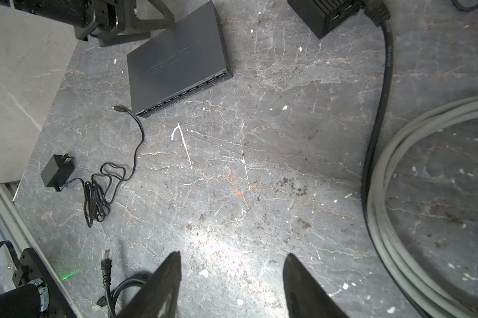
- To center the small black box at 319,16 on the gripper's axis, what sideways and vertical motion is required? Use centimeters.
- Right: 9.2 centimeters, up: 12.8 centimeters
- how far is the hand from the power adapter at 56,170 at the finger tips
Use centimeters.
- ~39.8 centimeters
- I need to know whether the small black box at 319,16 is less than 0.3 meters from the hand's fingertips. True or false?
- True
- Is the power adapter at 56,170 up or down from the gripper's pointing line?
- Down
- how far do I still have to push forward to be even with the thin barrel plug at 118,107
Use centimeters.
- ~26.5 centimeters
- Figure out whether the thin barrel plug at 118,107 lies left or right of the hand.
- Left
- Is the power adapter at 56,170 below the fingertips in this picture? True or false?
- False
